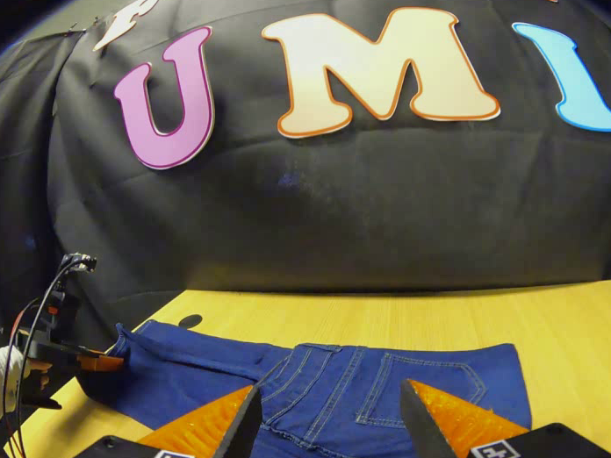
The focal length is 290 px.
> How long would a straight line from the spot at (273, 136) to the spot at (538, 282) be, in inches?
23 inches
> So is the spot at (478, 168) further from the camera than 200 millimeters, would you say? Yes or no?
yes
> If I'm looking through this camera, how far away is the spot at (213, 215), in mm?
566 millimeters
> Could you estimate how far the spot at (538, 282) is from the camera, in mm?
407 millimeters
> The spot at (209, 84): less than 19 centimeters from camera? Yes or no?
no
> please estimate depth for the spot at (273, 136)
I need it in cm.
47 centimeters
